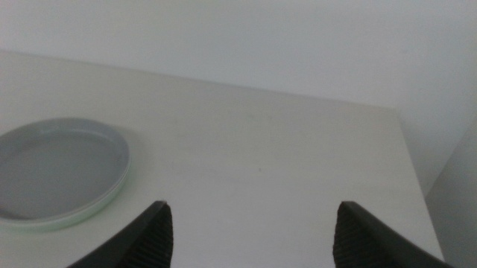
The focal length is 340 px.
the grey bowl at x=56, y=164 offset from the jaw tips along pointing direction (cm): 30.4
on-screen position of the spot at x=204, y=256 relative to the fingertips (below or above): below
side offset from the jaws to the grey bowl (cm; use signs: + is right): -24.8
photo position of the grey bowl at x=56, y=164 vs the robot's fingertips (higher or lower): higher
